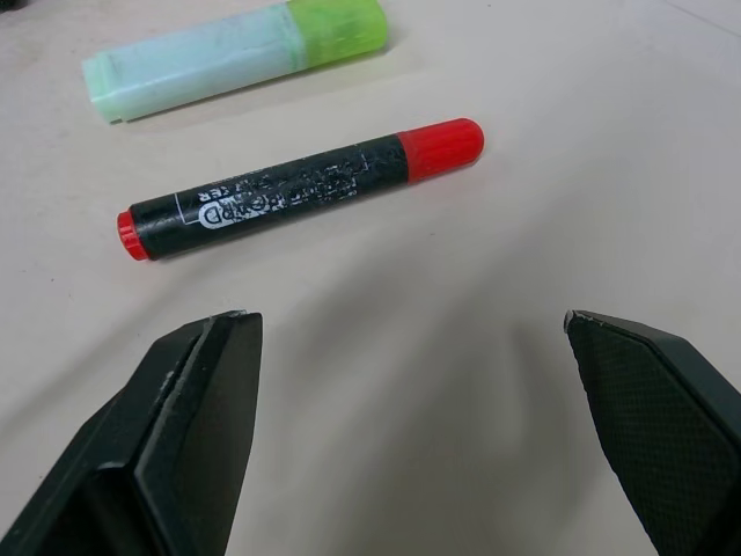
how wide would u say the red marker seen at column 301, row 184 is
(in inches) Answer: About 0.7 inches, judging by the image.
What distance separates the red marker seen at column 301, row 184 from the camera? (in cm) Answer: The camera is 13.9 centimeters from the red marker seen at column 301, row 184.
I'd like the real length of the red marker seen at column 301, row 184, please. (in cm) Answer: Roughly 11.9 centimeters.
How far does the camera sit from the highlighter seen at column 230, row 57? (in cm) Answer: The camera is 15.9 centimeters from the highlighter seen at column 230, row 57.
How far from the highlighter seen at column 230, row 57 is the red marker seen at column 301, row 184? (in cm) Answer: Looks like 6.0 centimeters.
